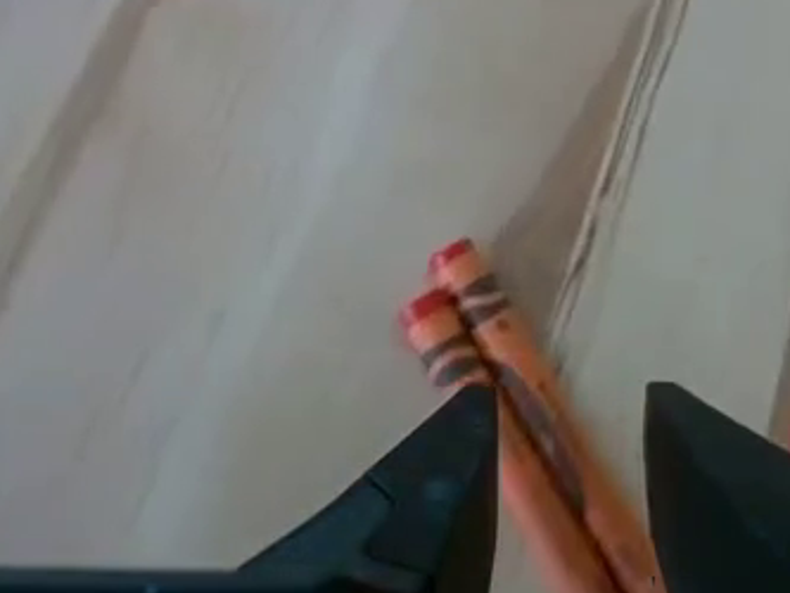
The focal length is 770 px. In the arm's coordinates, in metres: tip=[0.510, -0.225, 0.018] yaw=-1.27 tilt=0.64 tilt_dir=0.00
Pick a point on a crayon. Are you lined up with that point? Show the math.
Crayon: at (558, 544)
Where the gripper would land, going straight down: (550, 430)
Gap right in the image ≈ 0.002 m
Gap up in the image ≈ -0.017 m
Image right, in the arm's axes = (cos(yaw), sin(yaw)) = (cos(-1.27), sin(-1.27)) = (0.296, -0.955)
Image up, in the arm's axes = (-sin(yaw), cos(yaw)) = (0.955, 0.296)
Move = gap right × image right + gap up × image up = 0.002 × (0.296, -0.955) + (-0.017) × (0.955, 0.296) = (-0.016, -0.007) m
New position = tip + move = (0.510, -0.225) + (-0.016, -0.007) = (0.494, -0.232) m
Length of the move = √((-0.016)² + (-0.007)²) = 0.017 m
Lined up (within 0.02 m)? 0.017 < 0.02, so yes
